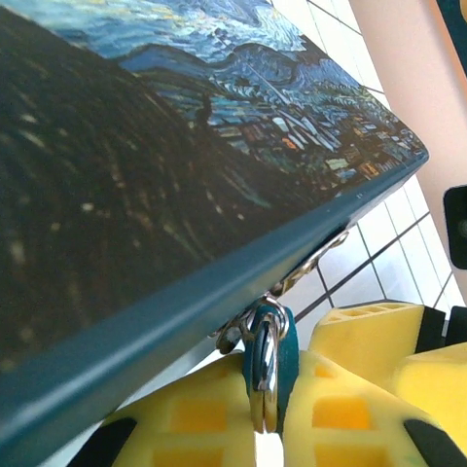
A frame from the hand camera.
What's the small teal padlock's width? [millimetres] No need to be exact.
12 mm
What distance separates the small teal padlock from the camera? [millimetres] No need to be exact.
75 mm
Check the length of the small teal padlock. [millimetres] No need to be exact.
25 mm
